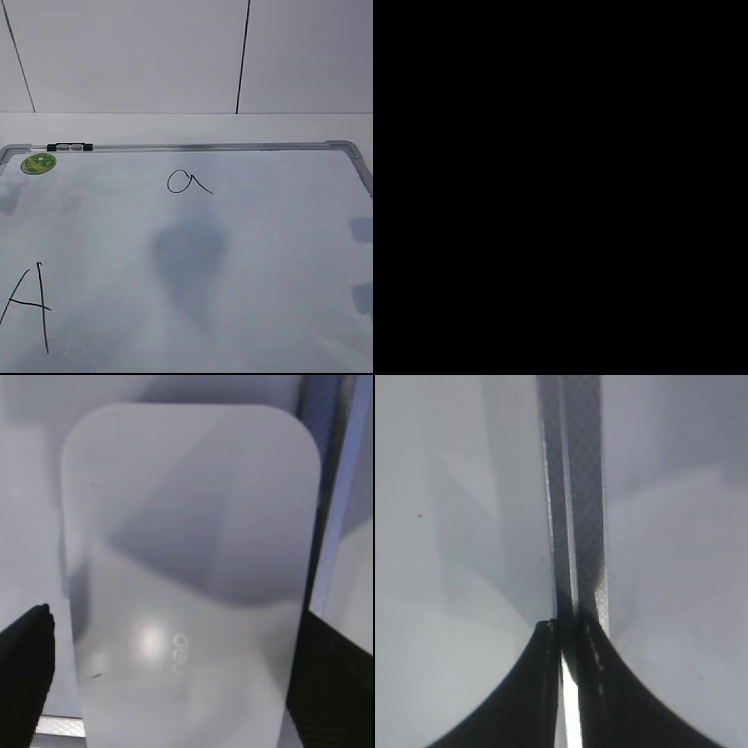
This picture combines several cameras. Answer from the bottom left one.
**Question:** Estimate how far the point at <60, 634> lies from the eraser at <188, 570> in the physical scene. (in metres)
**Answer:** approx 0.075 metres

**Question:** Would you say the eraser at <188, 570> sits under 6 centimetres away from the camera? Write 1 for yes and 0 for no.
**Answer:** 0

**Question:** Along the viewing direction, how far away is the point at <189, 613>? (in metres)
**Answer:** 0.100 metres.

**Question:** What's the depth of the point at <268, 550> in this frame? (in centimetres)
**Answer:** I'd estimate 9.4 centimetres.

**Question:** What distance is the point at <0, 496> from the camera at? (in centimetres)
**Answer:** It's 12.2 centimetres away.

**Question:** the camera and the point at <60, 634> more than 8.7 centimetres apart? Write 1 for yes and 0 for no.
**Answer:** 1

